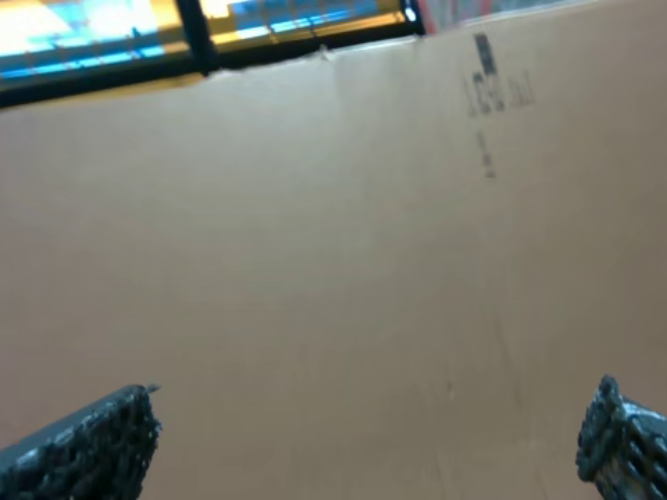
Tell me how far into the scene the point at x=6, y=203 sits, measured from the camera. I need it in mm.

604 millimetres or so.

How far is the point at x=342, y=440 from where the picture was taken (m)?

0.612 metres.

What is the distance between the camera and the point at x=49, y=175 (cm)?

The point at x=49, y=175 sits about 61.0 centimetres away.

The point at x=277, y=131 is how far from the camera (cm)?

I'd estimate 63.8 centimetres.

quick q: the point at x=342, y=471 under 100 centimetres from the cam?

yes

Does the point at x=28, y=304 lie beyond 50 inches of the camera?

no

